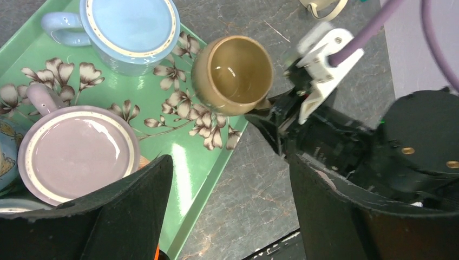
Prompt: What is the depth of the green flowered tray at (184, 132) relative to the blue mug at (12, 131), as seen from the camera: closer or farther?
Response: farther

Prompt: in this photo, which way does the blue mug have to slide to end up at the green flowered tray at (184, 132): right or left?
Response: right

